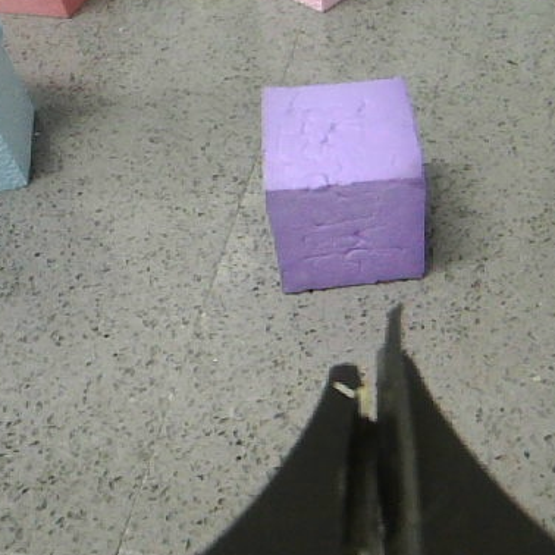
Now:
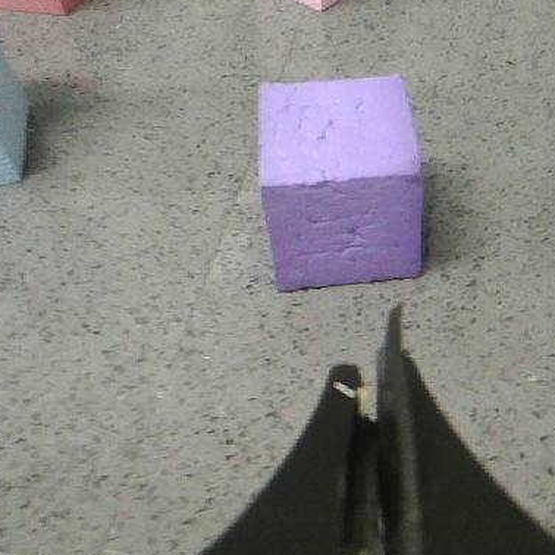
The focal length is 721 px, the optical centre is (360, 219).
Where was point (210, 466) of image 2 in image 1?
[221, 467]
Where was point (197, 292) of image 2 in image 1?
[204, 295]
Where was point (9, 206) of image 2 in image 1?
[17, 210]
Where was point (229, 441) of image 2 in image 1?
[239, 442]
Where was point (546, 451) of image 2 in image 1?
[551, 450]
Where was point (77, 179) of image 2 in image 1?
[83, 183]
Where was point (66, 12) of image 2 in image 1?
[69, 15]
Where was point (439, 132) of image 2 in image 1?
[442, 133]
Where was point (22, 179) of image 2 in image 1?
[29, 184]
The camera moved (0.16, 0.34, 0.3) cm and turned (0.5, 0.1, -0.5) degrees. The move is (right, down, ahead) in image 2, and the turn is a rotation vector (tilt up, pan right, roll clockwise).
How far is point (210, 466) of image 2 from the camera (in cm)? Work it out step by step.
Match in image 1: (221, 467)
Lens distortion: small
With the camera's turn undone = (221, 467) rotated by (-0.5, -0.1, 0.5) degrees = (217, 473)
Parallax in x = 217 − 210 = 7 px, too small to triangulate
Depth ≈ 24.3 cm
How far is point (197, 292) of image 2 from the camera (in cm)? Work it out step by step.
Match in image 1: (204, 295)
Lens distortion: small
With the camera's turn undone = (204, 295) rotated by (-0.5, -0.1, 0.5) degrees = (202, 300)
Parallax in y = 300 − 292 = 8 px, too small to triangulate
Depth ≈ 29.4 cm
